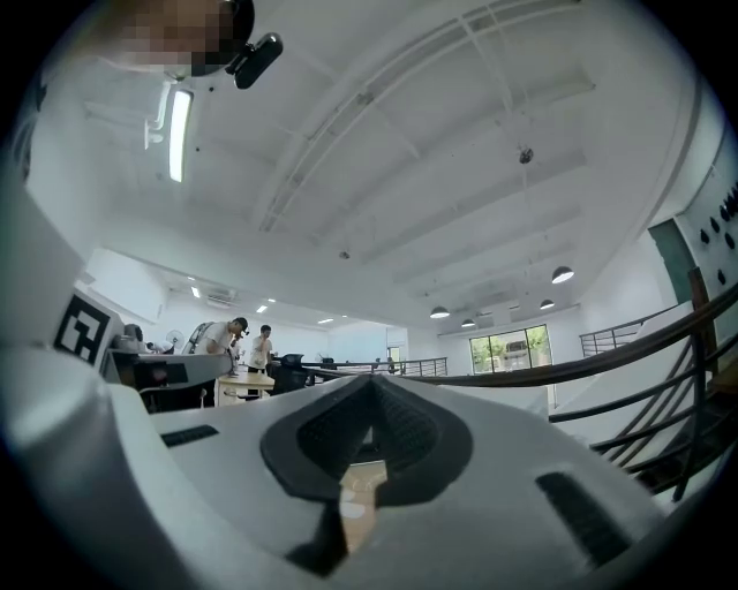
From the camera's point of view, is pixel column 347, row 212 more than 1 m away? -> Yes
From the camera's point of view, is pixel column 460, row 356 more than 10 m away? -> No
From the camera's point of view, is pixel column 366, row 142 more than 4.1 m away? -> No
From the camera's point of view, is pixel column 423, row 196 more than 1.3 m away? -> Yes
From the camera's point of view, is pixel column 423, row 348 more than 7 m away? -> No
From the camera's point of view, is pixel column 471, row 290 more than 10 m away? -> No
